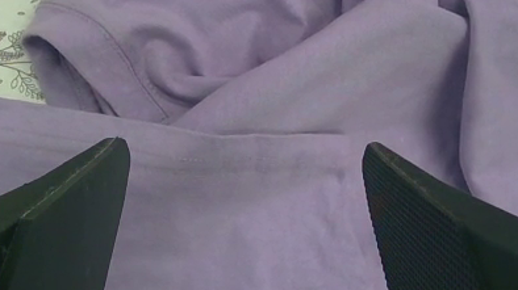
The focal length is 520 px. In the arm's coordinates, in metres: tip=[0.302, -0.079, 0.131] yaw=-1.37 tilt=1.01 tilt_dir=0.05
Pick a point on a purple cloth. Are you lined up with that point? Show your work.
Purple cloth: pixel (258, 40)
Going straight down, the gripper lands at: (200, 153)
Error right in the picture ≈ 0.032 m
Error up in the picture ≈ 0.059 m
Picture right, in the arm's axes = (cos(yaw), sin(yaw)) = (cos(-1.37), sin(-1.37)) = (0.199, -0.980)
Picture up, in the arm's axes = (-sin(yaw), cos(yaw)) = (0.980, 0.199)
Move = error right · picture right + error up · picture up = 0.032 · (0.199, -0.980) + 0.059 · (0.980, 0.199) = (0.064, -0.020) m
Target = tip + move = (0.302, -0.079) + (0.064, -0.020) = (0.366, -0.099) m
Length of the move = √(0.064² + (-0.020)²) = 0.067 m
Lined up (within 0.02 m)? 0.067 ≥ 0.02, so no
